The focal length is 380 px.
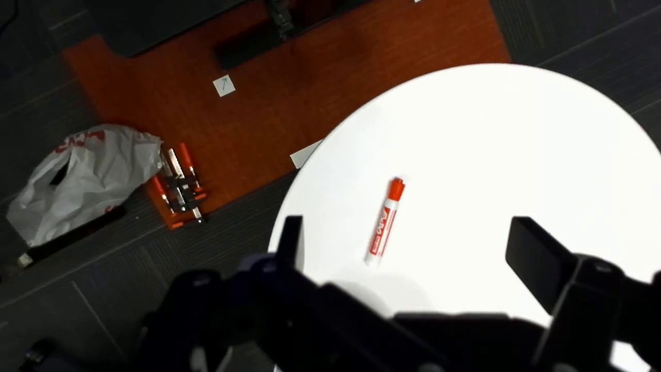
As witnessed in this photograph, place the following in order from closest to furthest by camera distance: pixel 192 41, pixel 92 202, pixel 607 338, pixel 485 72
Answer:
1. pixel 607 338
2. pixel 485 72
3. pixel 92 202
4. pixel 192 41

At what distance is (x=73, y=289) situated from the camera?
3.940 feet

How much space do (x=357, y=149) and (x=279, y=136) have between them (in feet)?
2.353

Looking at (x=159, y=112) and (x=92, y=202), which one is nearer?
(x=92, y=202)

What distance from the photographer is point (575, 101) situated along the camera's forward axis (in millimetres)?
489

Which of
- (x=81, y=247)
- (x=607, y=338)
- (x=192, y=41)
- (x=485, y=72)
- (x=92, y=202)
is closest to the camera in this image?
(x=607, y=338)

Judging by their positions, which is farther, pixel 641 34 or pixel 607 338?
pixel 641 34

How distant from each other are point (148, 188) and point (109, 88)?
0.304 metres

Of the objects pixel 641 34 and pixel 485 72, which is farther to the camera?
pixel 641 34

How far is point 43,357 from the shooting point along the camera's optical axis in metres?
1.185

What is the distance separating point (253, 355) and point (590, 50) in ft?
4.874

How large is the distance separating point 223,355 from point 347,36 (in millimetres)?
1128

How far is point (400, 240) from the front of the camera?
1.664 feet

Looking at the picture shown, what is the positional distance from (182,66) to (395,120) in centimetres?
84.3

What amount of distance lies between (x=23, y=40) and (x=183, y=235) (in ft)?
2.273

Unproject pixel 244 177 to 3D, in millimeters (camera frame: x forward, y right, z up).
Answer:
(1172, -275, 30)

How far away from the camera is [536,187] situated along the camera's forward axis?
1.659 feet

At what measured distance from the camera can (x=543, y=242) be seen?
133 mm

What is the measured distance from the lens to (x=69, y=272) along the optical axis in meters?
1.192

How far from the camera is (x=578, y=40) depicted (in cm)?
118.3

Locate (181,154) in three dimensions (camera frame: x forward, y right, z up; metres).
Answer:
(1.135, -0.456, 0.099)

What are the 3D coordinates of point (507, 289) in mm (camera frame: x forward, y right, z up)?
(533, 245, -144)

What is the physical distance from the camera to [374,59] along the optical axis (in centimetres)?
114.4
